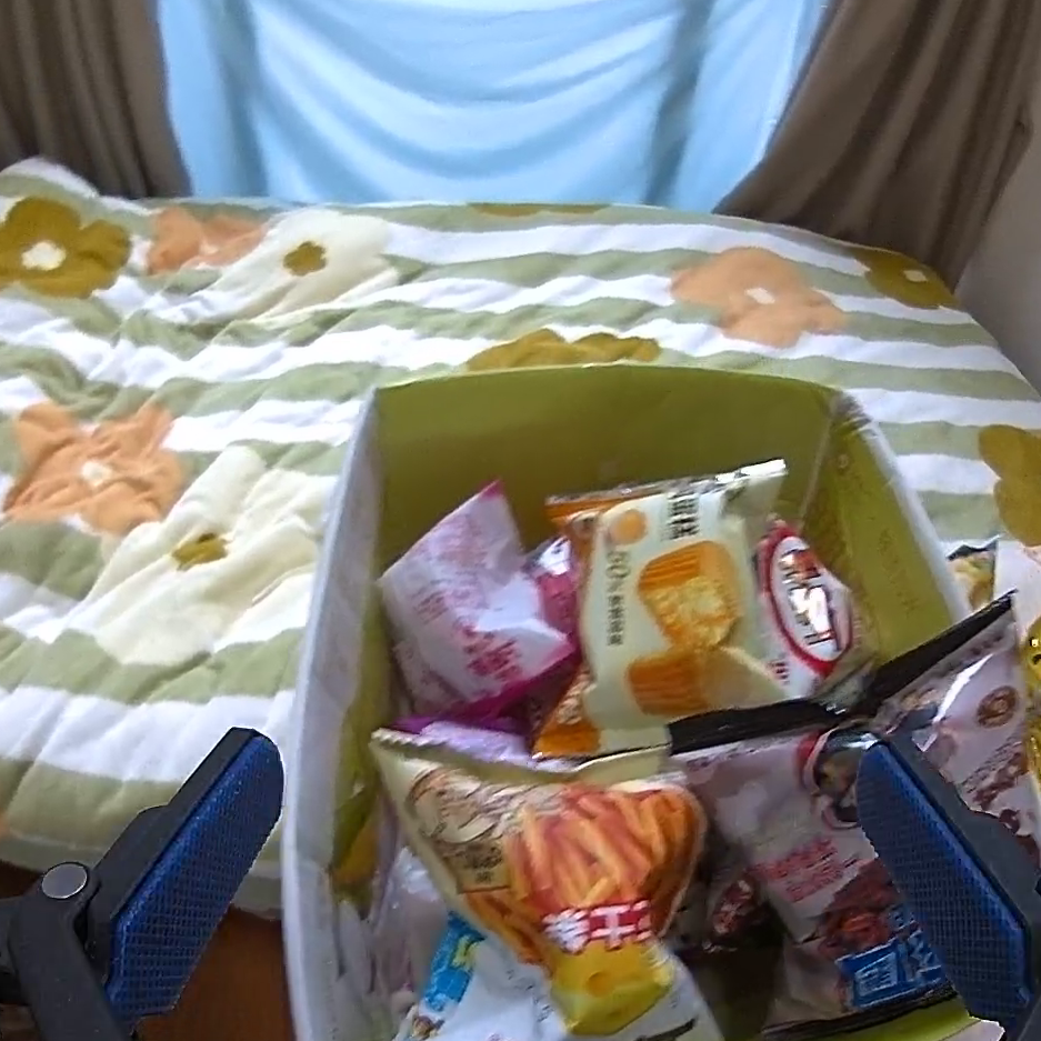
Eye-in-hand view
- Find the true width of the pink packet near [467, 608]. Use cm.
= 7.5
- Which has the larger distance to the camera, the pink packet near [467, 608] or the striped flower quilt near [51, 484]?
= striped flower quilt
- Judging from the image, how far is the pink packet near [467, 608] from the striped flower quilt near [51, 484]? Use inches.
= 26.2
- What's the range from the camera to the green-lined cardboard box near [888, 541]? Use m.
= 0.325
